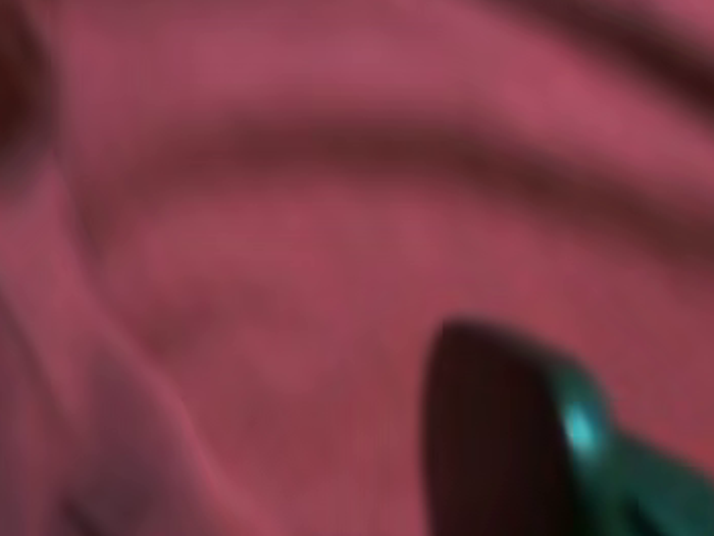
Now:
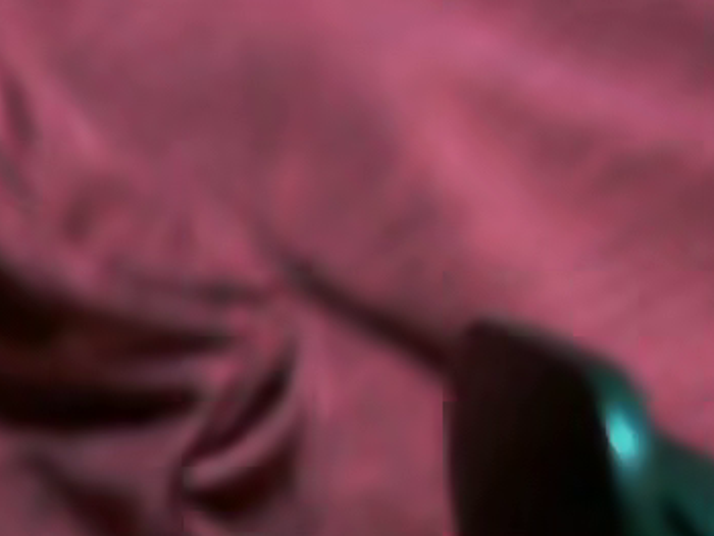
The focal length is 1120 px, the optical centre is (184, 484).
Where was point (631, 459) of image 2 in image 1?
on the gripper
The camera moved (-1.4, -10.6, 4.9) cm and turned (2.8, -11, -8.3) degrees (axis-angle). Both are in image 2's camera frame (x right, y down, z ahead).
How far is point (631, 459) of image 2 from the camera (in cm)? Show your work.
Match in image 1: it moves with the camera, so can't triangulate
Estimated depth ≈ 8.1 cm
